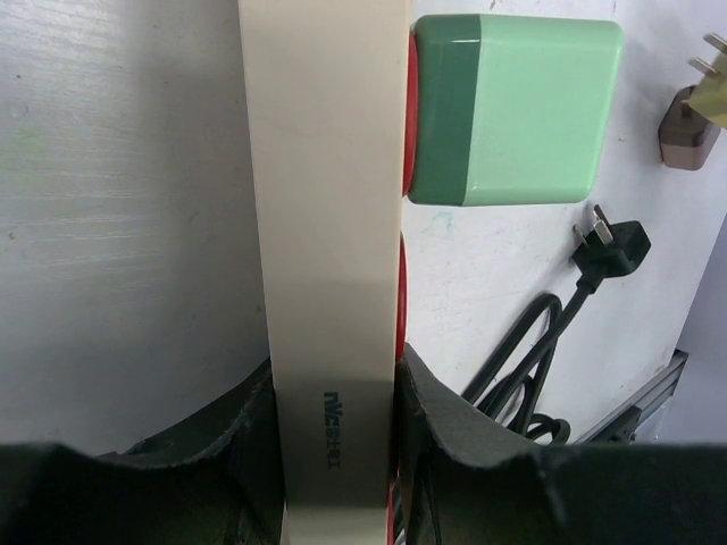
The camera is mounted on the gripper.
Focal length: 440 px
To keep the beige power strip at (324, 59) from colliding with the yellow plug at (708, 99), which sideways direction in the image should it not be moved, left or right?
Right.

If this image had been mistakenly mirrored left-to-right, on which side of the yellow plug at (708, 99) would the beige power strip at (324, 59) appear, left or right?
Right.

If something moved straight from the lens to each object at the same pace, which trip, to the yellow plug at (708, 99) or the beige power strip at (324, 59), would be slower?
The yellow plug.

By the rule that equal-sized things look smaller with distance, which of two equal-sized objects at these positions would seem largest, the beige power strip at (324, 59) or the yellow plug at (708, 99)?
The beige power strip.

